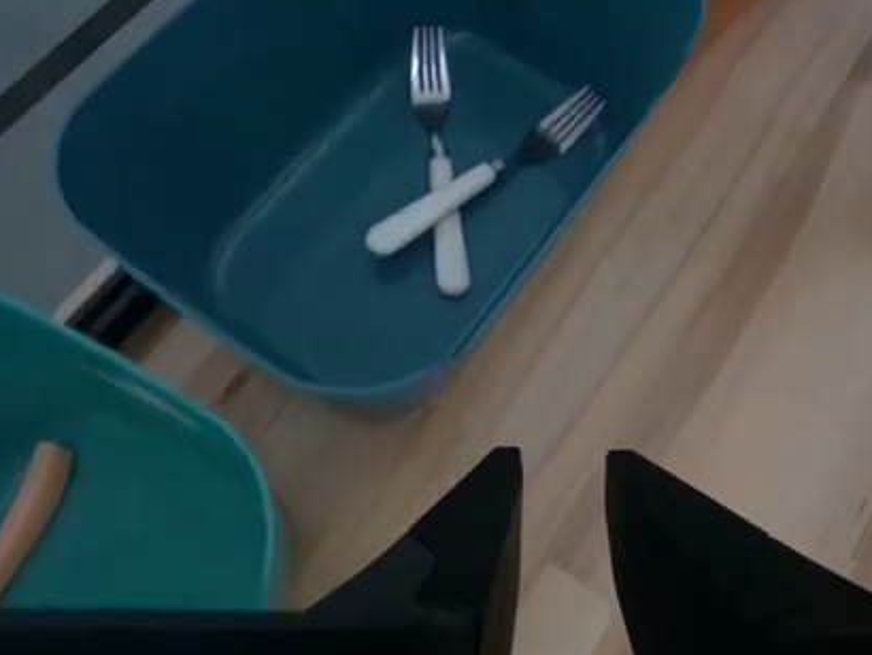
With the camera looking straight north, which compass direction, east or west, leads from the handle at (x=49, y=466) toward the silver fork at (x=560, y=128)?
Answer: East.
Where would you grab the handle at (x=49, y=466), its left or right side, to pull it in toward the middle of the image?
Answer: Right.
